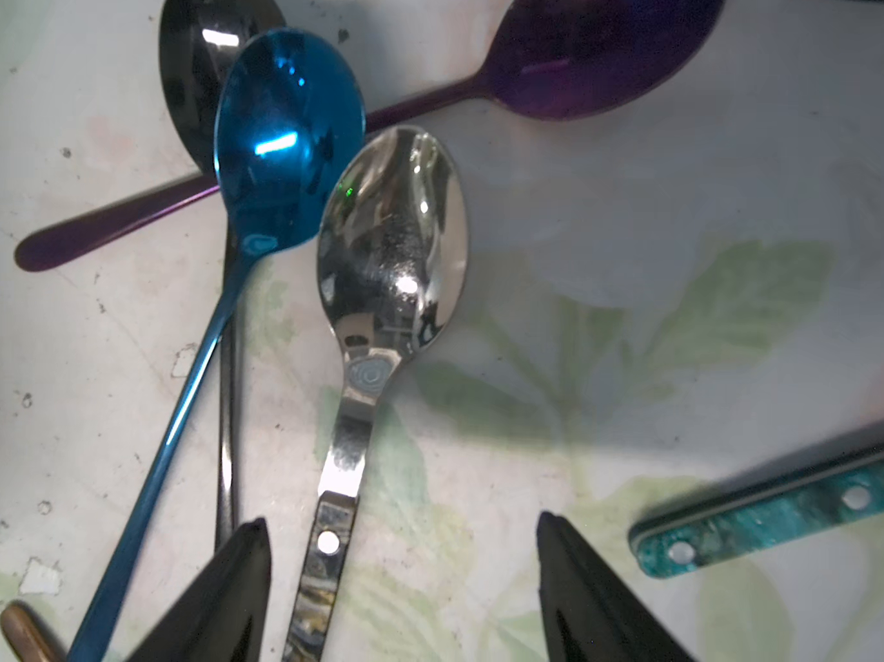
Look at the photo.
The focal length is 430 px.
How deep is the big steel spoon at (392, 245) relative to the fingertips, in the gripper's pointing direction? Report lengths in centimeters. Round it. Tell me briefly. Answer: Approx. 4 cm.
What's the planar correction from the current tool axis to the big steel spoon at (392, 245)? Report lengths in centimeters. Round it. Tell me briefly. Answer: 0 cm to the right and 5 cm up.
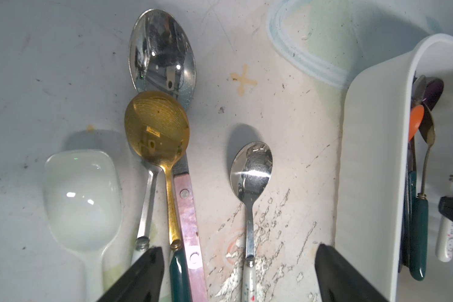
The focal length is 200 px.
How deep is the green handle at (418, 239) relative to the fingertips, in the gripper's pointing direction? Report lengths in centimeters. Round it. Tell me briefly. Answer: Approx. 9 cm.
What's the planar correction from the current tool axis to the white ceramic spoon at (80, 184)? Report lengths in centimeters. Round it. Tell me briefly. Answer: 9 cm to the left and 1 cm up.
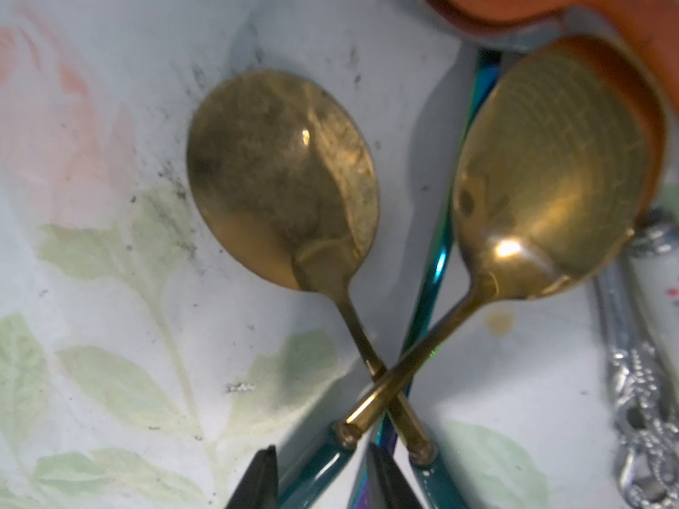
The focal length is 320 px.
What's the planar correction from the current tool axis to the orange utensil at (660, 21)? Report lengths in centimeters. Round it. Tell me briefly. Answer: 6 cm to the right and 10 cm up.
